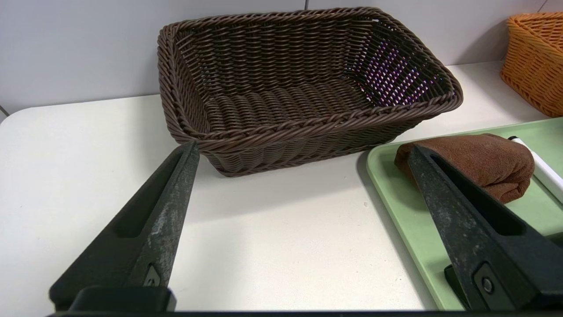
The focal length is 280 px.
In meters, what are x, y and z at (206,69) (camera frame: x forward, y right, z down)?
(0.365, -0.096, -0.117)

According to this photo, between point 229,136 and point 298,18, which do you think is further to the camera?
point 298,18

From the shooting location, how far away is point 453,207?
3.53 inches

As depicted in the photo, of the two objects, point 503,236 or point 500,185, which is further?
point 500,185

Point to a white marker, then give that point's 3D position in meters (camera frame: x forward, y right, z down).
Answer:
[543, 169], at (0.339, 0.317, 0.011)

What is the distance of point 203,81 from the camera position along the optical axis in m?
0.370

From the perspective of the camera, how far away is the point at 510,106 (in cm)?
44.0

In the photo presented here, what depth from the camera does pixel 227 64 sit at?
37.0 centimetres

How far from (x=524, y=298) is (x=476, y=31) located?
1.743ft

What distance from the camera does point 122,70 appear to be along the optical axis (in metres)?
0.366

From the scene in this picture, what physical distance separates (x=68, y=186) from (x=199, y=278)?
0.182m

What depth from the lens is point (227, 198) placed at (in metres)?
0.307

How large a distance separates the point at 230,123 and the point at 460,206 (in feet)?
0.997

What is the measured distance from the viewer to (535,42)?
15.79 inches

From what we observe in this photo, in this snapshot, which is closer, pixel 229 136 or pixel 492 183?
pixel 229 136

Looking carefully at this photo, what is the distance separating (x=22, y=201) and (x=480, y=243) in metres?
0.387

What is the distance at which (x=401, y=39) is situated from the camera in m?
0.351

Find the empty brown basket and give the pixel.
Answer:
(308, 145)

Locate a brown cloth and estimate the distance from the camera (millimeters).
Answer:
(479,160), 282 millimeters

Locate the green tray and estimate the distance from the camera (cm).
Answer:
(418,220), 30.1 cm

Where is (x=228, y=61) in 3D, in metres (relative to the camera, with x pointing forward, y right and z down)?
(0.369, -0.068, -0.128)
